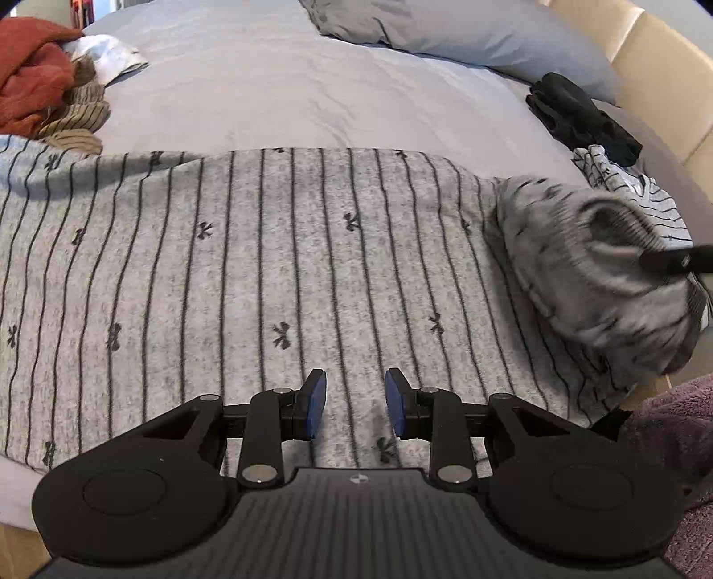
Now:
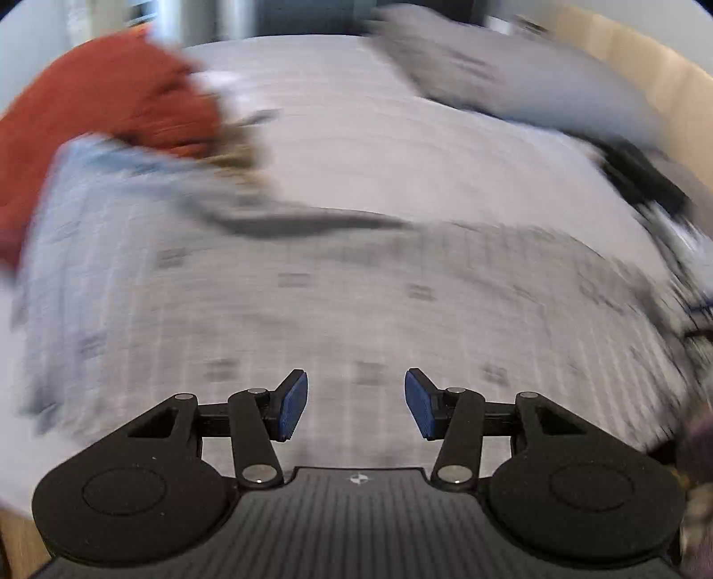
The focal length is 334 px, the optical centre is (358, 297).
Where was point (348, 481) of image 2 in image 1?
on the gripper
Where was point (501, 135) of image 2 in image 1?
[407, 70]
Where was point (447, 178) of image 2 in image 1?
[310, 113]
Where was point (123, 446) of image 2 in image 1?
on the gripper
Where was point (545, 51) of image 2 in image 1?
out of view
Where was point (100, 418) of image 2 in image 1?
out of view
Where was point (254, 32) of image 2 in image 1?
out of view
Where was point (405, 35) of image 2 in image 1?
out of view
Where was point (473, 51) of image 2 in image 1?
out of view
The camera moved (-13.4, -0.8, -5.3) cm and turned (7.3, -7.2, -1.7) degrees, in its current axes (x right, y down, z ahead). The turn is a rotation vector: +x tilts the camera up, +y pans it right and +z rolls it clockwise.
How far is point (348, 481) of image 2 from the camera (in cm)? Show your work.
In image 1: it moves with the camera, so can't triangulate
Estimated depth ≈ 5.7 cm
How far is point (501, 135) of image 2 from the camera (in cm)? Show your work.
In image 1: (407, 70)
Lens distortion: too large to triangulate
Estimated depth ≈ 60.4 cm
